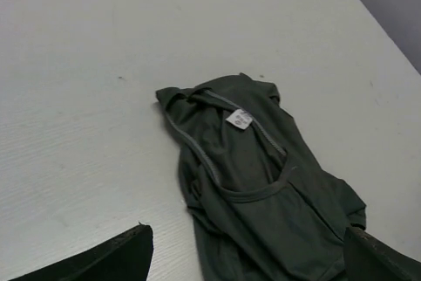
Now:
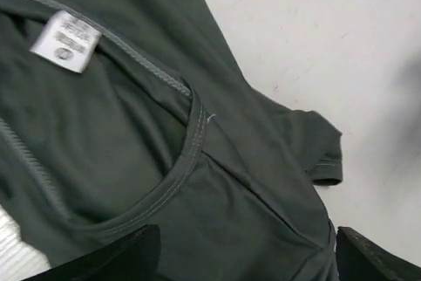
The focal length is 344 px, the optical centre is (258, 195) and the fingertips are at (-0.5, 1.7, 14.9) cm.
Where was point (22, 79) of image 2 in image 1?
[214, 131]
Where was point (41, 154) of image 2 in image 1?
[216, 158]
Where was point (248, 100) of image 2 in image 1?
[314, 165]
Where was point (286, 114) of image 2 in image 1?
[334, 179]
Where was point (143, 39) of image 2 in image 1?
[267, 128]
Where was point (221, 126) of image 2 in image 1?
[299, 173]
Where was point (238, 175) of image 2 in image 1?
[306, 196]
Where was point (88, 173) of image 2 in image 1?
[237, 171]
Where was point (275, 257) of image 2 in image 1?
[323, 248]
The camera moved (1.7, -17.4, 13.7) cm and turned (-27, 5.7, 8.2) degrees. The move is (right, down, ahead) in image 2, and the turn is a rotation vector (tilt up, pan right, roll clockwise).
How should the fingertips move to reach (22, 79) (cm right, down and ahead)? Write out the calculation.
Match in image 1: (214, 131)
Lens distortion: small
With the camera's turn undone = (214, 131) rotated by (27, -5.7, -8.2) degrees = (138, -60)
Shift in y = -60 - 79 = -139 px
Pixels from centre = -60 - 195 = -255 px
Depth = (focal length * move down - pixels from centre * move ahead) / shift = (344 * (-17.4) - (-255) * 13.7) / (-139) = (-5985.6 - (-3493.5)) / (-139) = -2492.1 / (-139) = 17.9 cm
Right of the camera: about -12.5 cm
Down from the camera: about -6.1 cm
Offset = (right, down, depth) - fingertips = (-12.5, -6.1, 17.9) - (-0.5, 1.7, 14.9) = (-12.0, -7.8, 3.0) cm
Would closing now pinch that exact spot? no
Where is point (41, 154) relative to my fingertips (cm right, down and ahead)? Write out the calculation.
Match in image 1: (216, 158)
Lens distortion: small
With the camera's turn undone = (216, 158) rotated by (27, -5.7, -8.2) degrees = (150, -21)
Shift in y = -21 - 154 = -175 px
Pixels from centre = -21 - 195 = -216 px
Depth = (focal length * move down - pixels from centre * move ahead) / shift = (344 * (-17.4) - (-216) * 13.7) / (-175) = (-5985.6 - (-2959.2)) / (-175) = -3026.4 / (-175) = 17.3 cm
Right of the camera: about -11.1 cm
Down from the camera: about -2.1 cm
Offset = (right, down, depth) - fingertips = (-11.1, -2.1, 17.3) - (-0.5, 1.7, 14.9) = (-10.6, -3.8, 2.4) cm
Would closing now pinch that exact spot? no
